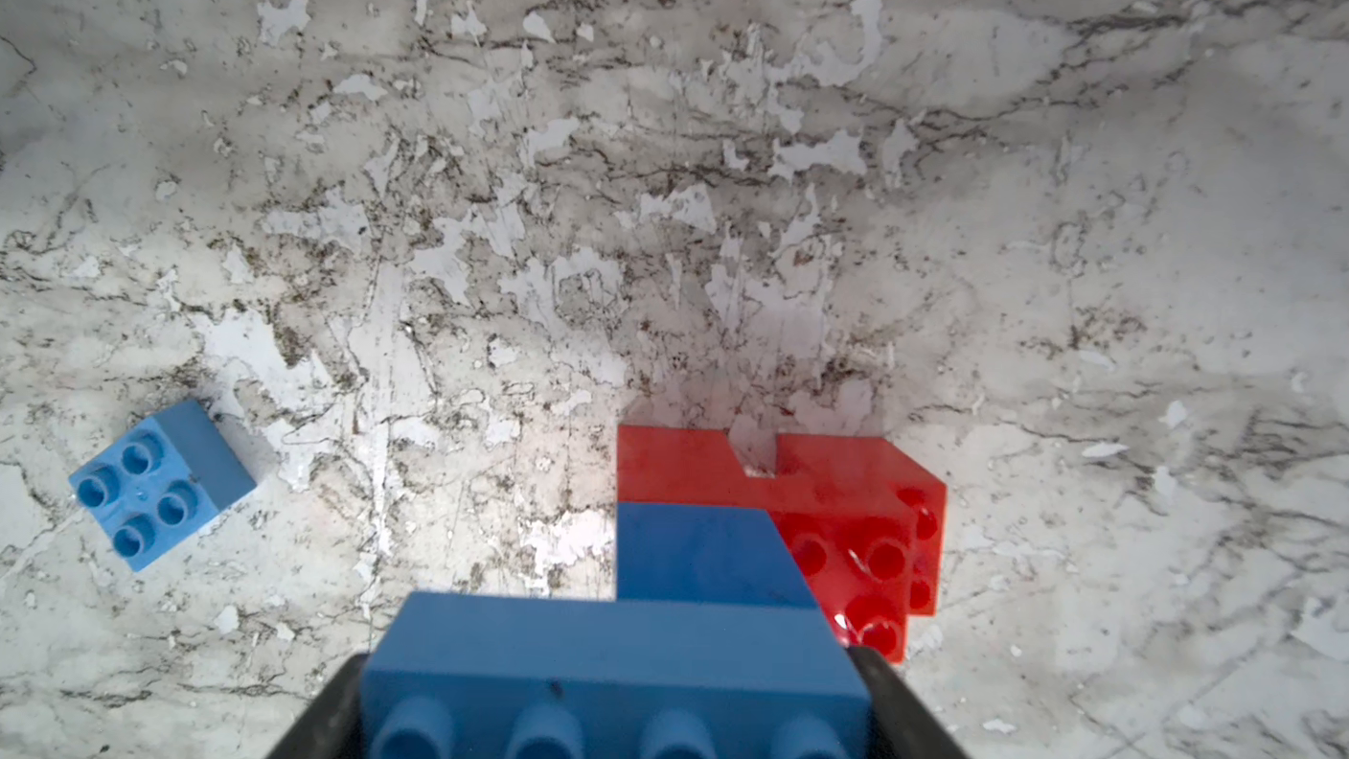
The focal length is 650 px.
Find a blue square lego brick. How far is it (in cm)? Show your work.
Pixel: (170, 476)
Edges: (127, 434), (195, 530)
Apparent size = √((195 − 127)² + (530 − 434)²) = 118 px
True size ≈ 3.0 cm
Depth = focal length × true size / apparent size = 650 × 3.0 / 118 = 16.5 cm
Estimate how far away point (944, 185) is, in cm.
18.0
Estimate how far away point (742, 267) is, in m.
0.184
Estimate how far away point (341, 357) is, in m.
0.193
